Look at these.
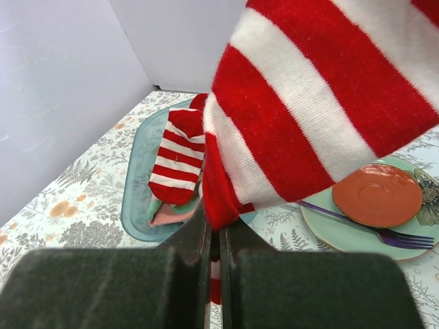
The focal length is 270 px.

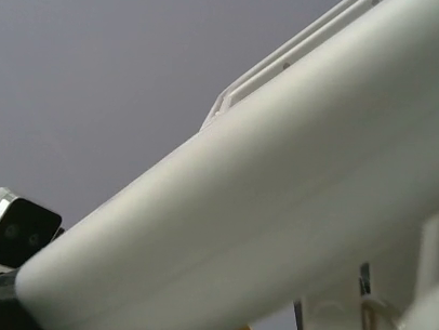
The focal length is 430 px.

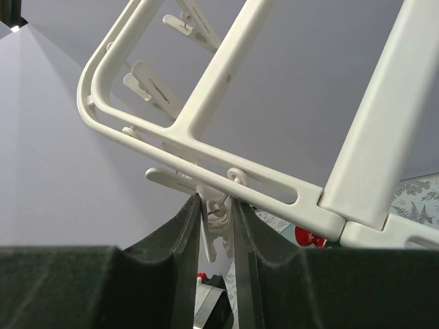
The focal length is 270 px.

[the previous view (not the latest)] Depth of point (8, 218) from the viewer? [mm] 254
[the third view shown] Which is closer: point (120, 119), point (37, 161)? point (120, 119)
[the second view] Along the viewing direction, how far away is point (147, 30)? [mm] 555
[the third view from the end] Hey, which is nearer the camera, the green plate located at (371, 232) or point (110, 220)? green plate located at (371, 232)
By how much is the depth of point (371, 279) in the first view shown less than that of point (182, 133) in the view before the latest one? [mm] 562
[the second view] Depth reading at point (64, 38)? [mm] 583
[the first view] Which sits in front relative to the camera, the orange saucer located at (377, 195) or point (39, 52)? orange saucer located at (377, 195)
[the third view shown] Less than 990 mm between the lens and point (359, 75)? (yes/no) yes
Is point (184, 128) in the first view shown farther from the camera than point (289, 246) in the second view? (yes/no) yes
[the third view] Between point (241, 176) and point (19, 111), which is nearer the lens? point (241, 176)
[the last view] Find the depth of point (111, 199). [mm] 789
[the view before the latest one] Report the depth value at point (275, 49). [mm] 531
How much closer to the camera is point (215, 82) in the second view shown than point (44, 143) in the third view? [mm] 165
